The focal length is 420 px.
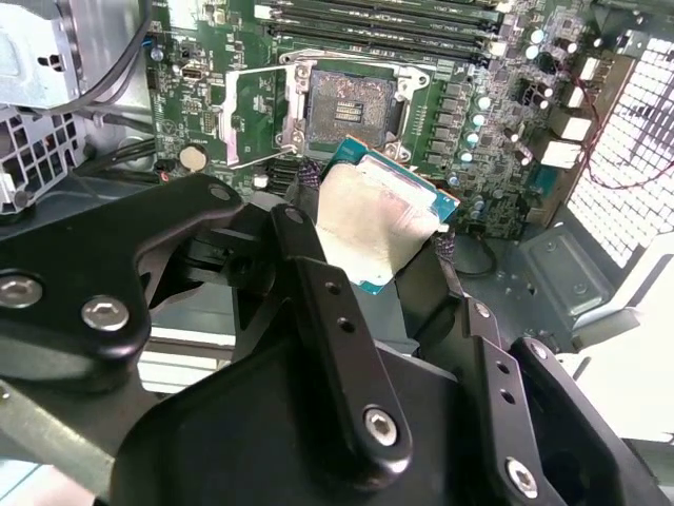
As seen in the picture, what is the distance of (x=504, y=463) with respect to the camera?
0.068 m

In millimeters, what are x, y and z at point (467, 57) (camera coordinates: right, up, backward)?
(87, 128, -275)

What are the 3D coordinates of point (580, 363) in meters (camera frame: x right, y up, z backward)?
(0.137, -0.063, -0.232)

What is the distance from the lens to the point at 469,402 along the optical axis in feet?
0.275

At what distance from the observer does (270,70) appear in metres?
0.284

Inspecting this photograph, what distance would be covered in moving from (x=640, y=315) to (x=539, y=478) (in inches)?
7.92

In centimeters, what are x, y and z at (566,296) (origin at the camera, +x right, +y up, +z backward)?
(14.1, -2.8, -25.3)

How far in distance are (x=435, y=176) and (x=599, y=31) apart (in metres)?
0.138

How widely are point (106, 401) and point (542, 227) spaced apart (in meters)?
0.327

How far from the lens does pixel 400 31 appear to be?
0.877 feet

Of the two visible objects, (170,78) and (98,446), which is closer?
(98,446)

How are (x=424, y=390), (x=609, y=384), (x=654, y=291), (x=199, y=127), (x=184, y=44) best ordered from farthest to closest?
1. (x=199, y=127)
2. (x=184, y=44)
3. (x=609, y=384)
4. (x=654, y=291)
5. (x=424, y=390)

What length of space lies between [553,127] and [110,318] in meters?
0.309

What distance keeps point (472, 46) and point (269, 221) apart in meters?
0.230

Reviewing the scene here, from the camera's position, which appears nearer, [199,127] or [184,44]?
[184,44]

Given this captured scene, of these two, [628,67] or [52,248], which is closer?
[52,248]

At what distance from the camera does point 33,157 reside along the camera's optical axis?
275 mm

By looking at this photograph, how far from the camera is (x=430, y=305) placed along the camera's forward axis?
0.129 m

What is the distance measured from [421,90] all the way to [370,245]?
0.618 feet

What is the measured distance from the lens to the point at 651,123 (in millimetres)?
228

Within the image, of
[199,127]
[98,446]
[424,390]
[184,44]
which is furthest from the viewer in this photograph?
[199,127]

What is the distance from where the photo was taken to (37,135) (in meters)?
0.276

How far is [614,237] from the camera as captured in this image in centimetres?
24.8
